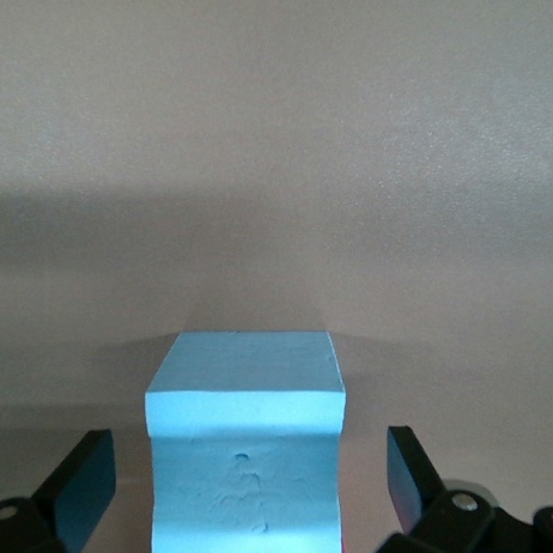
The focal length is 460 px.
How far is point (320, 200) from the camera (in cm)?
18.4
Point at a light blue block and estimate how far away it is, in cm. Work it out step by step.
Pixel: (245, 406)
Opposite edges: (152, 442), (338, 442)
Apparent size = 338 − 152 = 186 px
Physical size ≈ 5.3 cm
Depth = focal length × physical size ÷ apparent size = 460 × 5.3 ÷ 186 = 13.1 cm
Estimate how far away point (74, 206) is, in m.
0.18
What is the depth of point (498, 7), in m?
0.17
